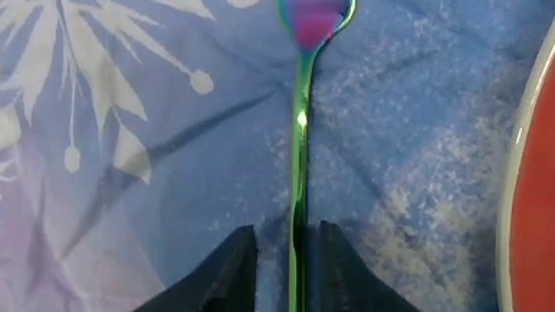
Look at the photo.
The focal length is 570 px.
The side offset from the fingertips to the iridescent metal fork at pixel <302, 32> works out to 4 millimeters to the right.
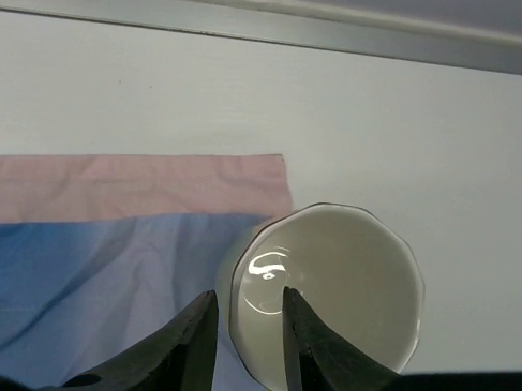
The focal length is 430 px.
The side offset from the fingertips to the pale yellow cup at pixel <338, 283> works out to 47 millimeters to the right.
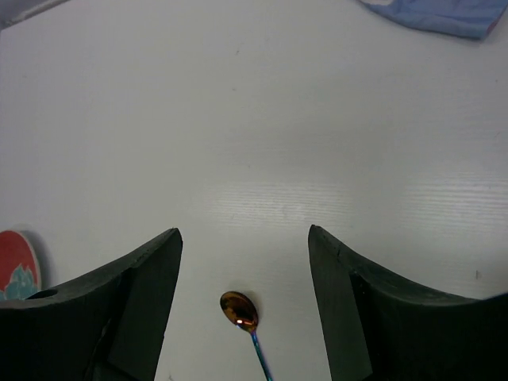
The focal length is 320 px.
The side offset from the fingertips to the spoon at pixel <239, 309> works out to 12 millimeters to the left.
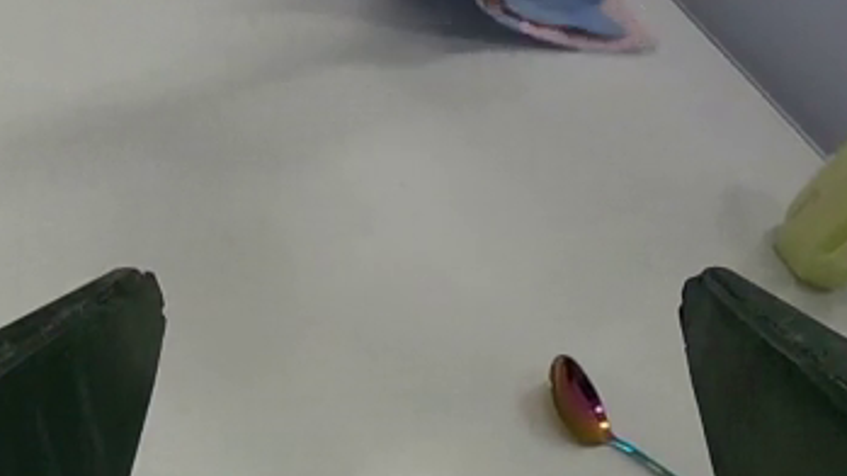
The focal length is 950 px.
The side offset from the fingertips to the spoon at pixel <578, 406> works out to 71 millimeters to the right.
